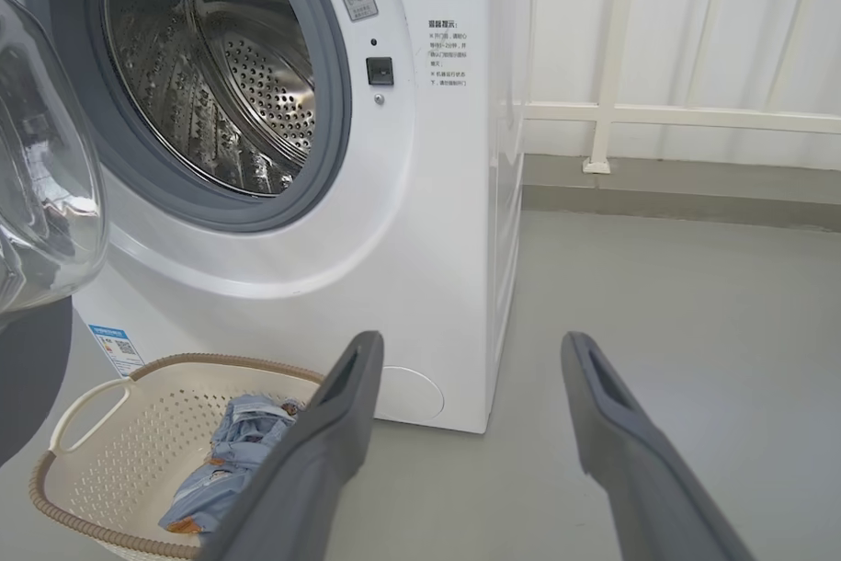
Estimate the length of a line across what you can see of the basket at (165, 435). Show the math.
True span ≈ 22.1 cm
Edges: (91, 538), (224, 355)
Apparent span = √((224 - 91)² + (538 - 355)²) = 226 px
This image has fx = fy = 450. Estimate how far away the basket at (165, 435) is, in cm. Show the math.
Depth = focal length × true span / apparent span = 450 × 22.1 / 226 = 44.0 cm
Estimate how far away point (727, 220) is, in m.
1.018
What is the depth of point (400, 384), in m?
0.529
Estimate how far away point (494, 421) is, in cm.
59.2
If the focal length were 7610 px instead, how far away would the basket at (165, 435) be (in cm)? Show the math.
Depth = focal length × true span / apparent span = 7610 × 22.1 / 226 = 744.2 cm
